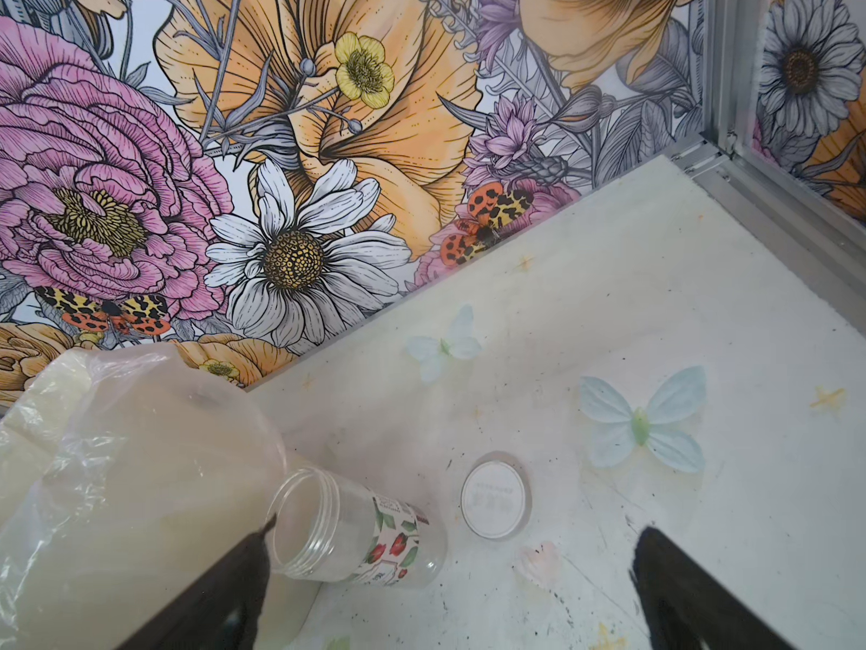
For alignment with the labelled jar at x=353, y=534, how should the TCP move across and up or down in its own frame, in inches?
2.6 inches left, 5.2 inches down
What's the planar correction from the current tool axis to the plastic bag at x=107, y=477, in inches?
7.9 inches left, 2.9 inches down
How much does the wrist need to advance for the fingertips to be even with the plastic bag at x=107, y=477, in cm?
9.2 centimeters
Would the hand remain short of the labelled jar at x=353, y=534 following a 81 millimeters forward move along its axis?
Yes
